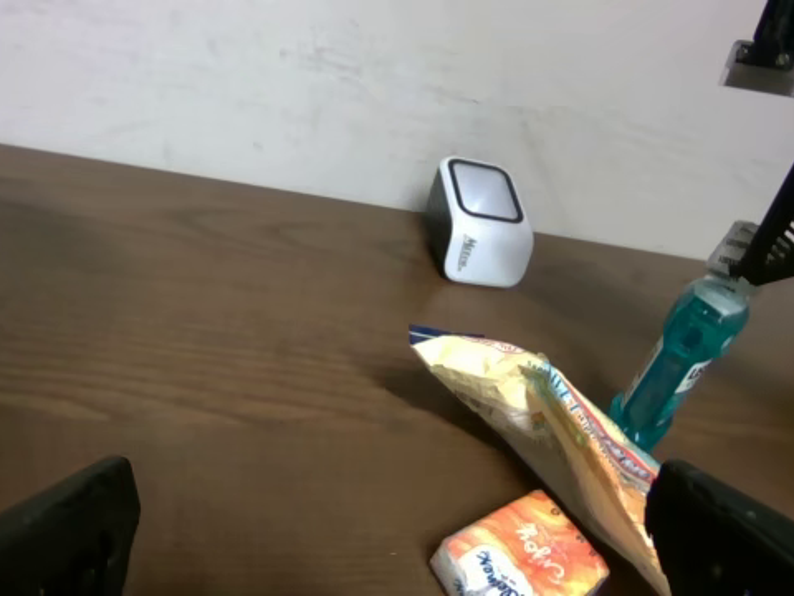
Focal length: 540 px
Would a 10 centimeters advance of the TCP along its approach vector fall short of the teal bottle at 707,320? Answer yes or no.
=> yes
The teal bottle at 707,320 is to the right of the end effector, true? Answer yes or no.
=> yes
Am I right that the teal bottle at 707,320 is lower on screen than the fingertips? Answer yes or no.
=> no
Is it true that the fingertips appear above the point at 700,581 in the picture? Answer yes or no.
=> yes
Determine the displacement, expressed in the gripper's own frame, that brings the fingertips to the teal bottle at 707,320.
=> 19.1 centimeters right; 8.0 centimeters down; 21.2 centimeters forward
